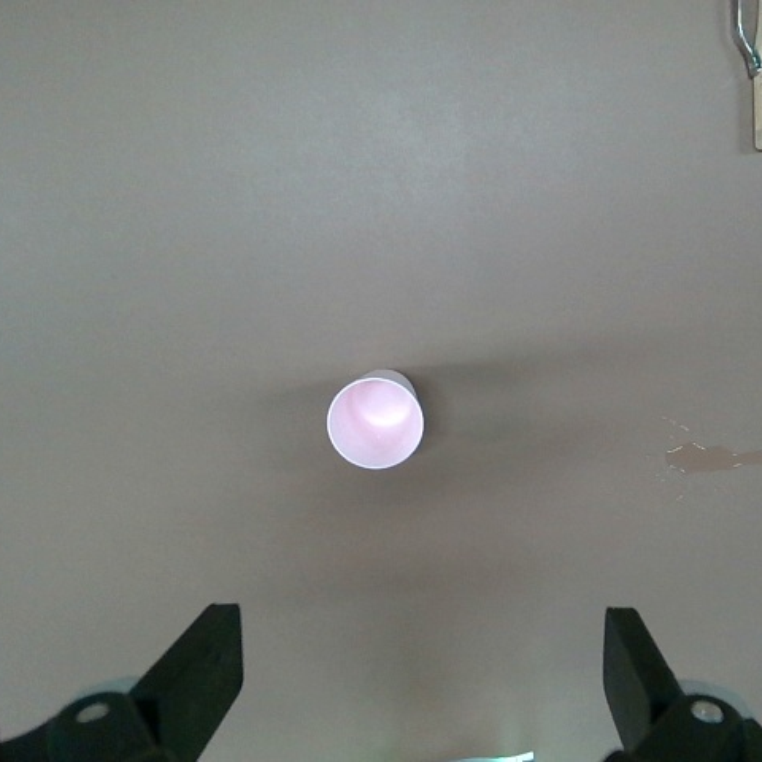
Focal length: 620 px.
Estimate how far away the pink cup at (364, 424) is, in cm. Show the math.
Real span ≈ 8.5 cm
Edge pixels: (331, 437), (419, 405)
Span in pixels = sqrt((419 - 331)^2 + (437 - 405)^2) = 94 px
Distance from the camera = focal length * real span / span in pixels = 620 * 8.5 / 94 = 56.1 cm
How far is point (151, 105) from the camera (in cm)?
50.1
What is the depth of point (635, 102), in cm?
51.5
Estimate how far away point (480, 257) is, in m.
0.543
